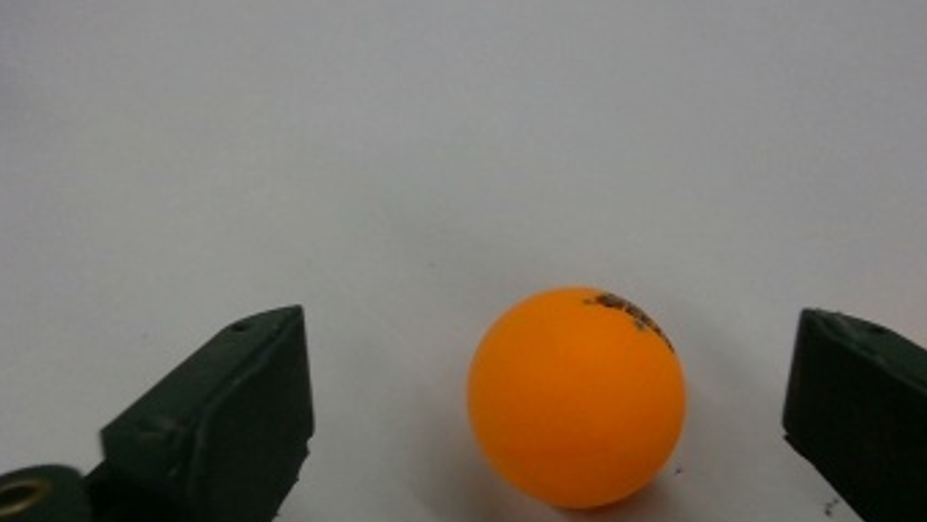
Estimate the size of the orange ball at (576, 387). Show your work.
Physical span ≈ 3.8 cm
Opposite edges: (576, 289), (576, 507)
Span in pixels = 507 − 289 = 218 px
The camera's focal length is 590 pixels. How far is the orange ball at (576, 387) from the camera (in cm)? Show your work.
Distance = focal length × physical span ÷ span in pixels = 590 × 3.8 ÷ 218 = 10.3 cm
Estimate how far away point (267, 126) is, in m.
0.17
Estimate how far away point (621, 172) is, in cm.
16.7
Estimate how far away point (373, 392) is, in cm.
13.4
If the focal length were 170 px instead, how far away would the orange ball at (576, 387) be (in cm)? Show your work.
Distance = focal length × physical span ÷ span in pixels = 170 × 3.8 ÷ 218 = 3.0 cm
